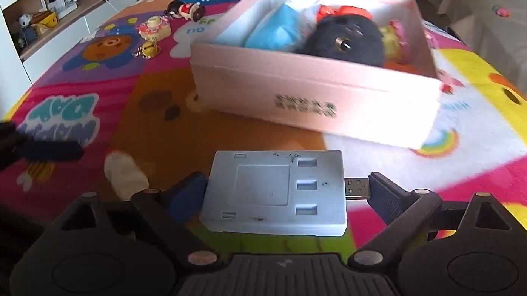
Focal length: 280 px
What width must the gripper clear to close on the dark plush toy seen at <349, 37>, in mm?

It's about 53mm across.

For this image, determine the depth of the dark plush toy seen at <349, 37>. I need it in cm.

Its depth is about 19.6cm.

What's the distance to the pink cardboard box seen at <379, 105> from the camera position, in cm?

Somewhere near 20.0cm.

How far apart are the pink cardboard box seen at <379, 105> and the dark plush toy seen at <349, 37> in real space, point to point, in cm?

It comes to 5.4cm.

